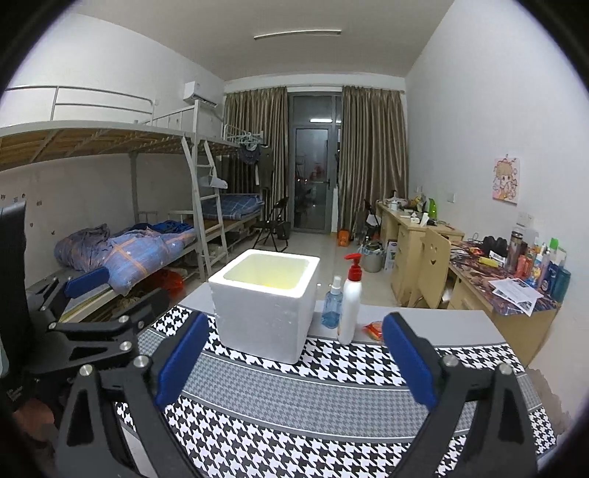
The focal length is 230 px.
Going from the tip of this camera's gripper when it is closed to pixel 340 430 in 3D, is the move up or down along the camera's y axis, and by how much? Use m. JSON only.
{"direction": "down", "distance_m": 0.234}

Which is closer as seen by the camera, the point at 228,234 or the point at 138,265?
the point at 138,265

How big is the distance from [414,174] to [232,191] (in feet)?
10.451

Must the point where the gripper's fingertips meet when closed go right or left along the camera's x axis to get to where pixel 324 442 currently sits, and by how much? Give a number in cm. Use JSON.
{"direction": "right", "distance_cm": 4.2}

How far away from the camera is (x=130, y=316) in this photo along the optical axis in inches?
4.39

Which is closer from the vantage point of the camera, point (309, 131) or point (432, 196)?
point (432, 196)

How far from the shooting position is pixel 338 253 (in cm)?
317.3

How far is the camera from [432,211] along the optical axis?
2238 millimetres

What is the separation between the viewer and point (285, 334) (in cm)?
36.9

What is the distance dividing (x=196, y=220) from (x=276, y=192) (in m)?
2.156

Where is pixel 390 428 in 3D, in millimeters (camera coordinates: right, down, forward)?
(148, 276, 245)

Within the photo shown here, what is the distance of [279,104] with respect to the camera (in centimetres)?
337.5

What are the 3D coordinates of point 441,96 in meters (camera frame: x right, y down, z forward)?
(1.662, -1.740, 1.691)

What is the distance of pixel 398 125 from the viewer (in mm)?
3108

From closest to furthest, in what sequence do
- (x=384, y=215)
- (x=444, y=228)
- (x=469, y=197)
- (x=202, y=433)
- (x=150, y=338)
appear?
(x=202, y=433) < (x=150, y=338) < (x=469, y=197) < (x=444, y=228) < (x=384, y=215)

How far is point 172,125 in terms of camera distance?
2.459m

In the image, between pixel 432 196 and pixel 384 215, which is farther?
pixel 384 215

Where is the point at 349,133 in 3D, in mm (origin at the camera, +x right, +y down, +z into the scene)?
(907, -1966, 3346)

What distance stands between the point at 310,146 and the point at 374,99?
4.866 ft

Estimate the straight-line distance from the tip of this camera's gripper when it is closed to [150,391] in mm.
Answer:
91

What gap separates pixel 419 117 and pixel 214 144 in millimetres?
2868

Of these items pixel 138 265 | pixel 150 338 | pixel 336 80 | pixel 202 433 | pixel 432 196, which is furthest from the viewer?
pixel 336 80

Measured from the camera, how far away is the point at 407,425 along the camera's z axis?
24.2 centimetres

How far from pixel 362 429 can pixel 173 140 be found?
2.377 metres

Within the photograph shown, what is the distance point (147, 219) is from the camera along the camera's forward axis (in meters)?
2.241

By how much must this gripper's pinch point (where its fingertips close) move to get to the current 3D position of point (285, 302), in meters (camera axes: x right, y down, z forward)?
(-0.016, 0.045, 0.218)

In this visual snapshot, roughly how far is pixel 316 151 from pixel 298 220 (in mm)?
1320
